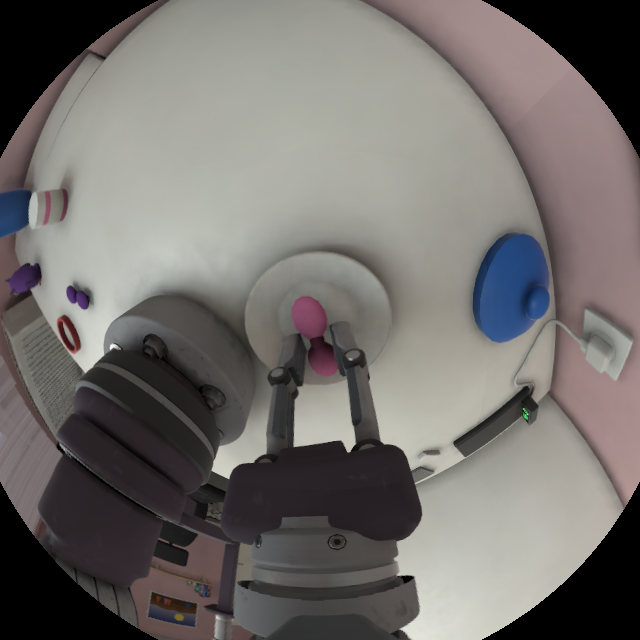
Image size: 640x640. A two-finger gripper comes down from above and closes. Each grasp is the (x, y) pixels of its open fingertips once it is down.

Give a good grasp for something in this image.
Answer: [[82, 271], [88, 320]]

